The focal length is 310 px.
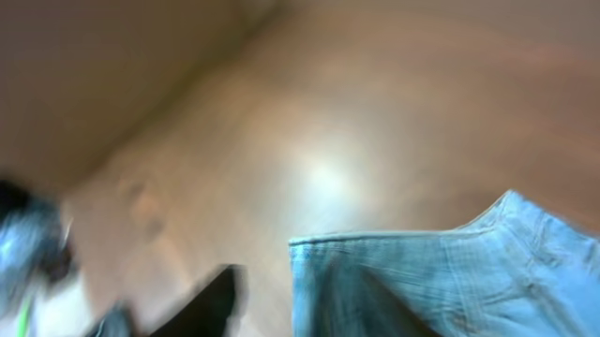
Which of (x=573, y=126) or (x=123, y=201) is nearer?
(x=573, y=126)

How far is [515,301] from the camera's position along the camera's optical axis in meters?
0.309

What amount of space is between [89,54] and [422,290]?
0.771m

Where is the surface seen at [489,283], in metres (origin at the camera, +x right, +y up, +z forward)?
(0.208, -0.125, 0.325)

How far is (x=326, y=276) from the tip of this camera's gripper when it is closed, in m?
0.295

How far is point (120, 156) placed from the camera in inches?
28.55

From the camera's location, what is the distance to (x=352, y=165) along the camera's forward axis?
1.561 feet

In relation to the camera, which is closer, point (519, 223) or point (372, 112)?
point (519, 223)

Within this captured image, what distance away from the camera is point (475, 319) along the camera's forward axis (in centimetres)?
31.0

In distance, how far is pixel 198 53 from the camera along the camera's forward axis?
2.593 ft

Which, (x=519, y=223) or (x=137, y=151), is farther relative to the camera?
(x=137, y=151)

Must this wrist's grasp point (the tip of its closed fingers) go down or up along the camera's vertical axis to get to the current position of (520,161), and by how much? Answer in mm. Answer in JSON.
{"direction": "up", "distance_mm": 42}

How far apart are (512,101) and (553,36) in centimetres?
14.1

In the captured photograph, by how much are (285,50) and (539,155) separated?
21.42 inches

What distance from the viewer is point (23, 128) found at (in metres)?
0.643

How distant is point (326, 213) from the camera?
0.445 m

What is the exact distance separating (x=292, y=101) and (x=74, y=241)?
0.530 metres

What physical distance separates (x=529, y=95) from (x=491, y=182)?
155 mm

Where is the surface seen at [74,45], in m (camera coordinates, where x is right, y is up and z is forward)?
(-0.467, 0.256, 0.631)

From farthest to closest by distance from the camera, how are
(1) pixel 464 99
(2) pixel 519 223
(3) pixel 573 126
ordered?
1. (1) pixel 464 99
2. (3) pixel 573 126
3. (2) pixel 519 223

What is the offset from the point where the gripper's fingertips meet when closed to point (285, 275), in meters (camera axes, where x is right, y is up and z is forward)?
(-0.016, -0.114, 0.322)

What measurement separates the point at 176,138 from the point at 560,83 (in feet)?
2.274

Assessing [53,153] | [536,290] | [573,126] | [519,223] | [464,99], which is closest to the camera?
[536,290]

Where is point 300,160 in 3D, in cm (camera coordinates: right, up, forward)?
(0.6, 1.2, 51.8)

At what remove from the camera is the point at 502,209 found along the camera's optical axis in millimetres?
360

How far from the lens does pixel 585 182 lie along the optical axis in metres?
0.347

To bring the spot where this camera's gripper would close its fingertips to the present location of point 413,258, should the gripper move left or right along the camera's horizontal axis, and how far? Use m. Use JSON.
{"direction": "right", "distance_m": 0.140}
